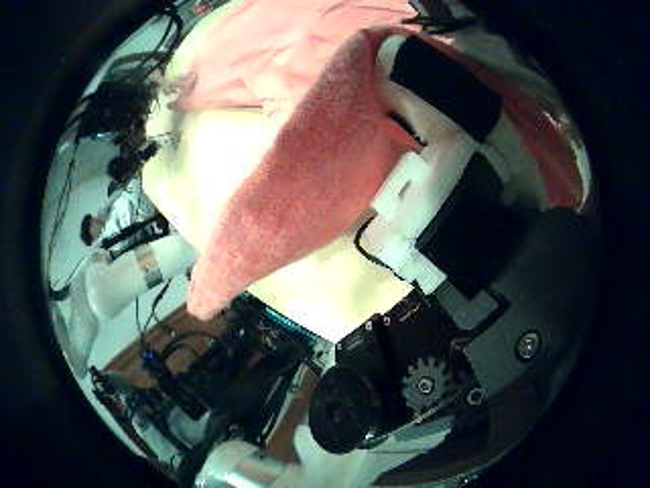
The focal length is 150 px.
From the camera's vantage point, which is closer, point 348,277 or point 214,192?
point 348,277

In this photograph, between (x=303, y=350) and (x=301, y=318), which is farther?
(x=303, y=350)

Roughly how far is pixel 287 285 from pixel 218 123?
246mm

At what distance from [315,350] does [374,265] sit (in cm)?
27.1

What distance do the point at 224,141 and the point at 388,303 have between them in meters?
0.283

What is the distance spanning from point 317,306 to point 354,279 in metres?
0.066

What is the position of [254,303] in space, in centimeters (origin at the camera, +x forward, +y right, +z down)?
(32.7, -15.3, 15.0)

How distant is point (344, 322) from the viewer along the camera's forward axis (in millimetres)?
184

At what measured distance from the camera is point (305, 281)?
18.2cm

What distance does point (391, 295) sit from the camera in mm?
149

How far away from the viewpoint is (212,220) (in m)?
0.212

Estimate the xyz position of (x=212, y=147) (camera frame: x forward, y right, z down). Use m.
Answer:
(0.167, -0.154, -0.132)

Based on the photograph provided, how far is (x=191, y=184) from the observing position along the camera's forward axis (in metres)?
0.207

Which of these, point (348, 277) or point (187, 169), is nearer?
point (348, 277)

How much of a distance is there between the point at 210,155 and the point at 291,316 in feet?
0.878

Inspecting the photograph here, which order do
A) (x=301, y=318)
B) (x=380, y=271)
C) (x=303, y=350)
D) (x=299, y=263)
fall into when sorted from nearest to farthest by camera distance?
(x=380, y=271) → (x=299, y=263) → (x=301, y=318) → (x=303, y=350)

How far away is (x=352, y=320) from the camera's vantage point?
7.00 inches

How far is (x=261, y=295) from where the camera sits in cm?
22.6

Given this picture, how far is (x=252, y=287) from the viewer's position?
226 mm

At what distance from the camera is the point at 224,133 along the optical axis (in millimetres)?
153

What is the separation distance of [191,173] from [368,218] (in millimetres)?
287

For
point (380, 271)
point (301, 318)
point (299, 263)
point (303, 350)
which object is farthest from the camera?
point (303, 350)

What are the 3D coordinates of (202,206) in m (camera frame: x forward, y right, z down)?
(0.212, -0.197, -0.056)
